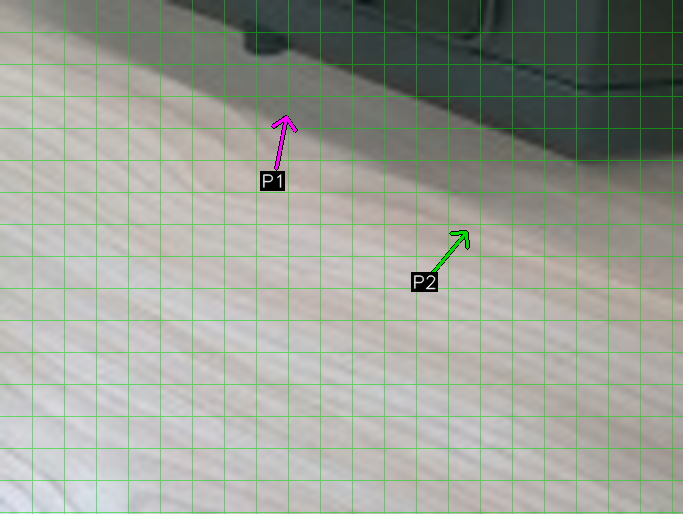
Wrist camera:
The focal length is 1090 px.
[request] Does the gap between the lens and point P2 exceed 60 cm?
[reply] No
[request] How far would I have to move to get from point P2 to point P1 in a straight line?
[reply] 8 cm
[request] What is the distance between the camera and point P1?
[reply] 36 cm
